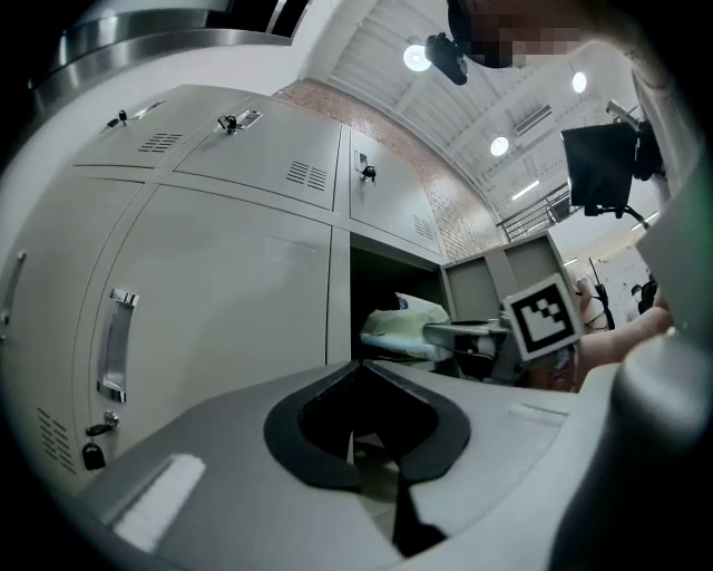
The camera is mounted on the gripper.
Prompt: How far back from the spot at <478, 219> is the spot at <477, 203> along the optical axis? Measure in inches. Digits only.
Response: 20.0

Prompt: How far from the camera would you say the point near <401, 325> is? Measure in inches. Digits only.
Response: 10.5

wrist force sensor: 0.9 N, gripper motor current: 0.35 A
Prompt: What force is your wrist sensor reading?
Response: 0.9 N

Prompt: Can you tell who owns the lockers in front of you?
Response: I can't tell who owns the lockers from a photo.

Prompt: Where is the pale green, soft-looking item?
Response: in the open locker compartment

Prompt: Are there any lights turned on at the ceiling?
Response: yes, several are on

